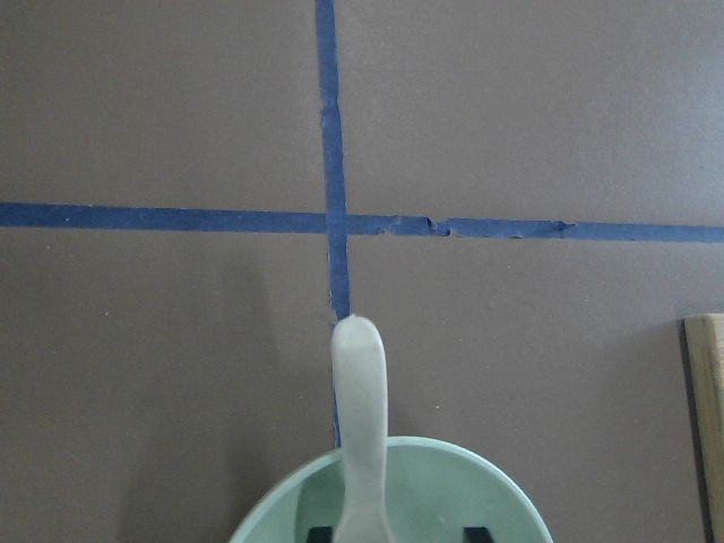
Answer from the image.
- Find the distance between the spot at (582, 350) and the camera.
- ~28.0 centimeters
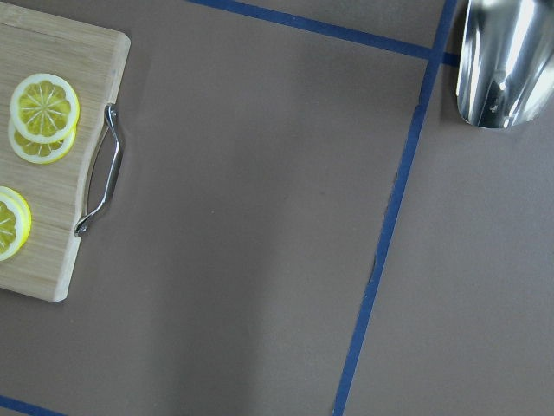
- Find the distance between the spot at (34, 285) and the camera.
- ~34.7 centimeters
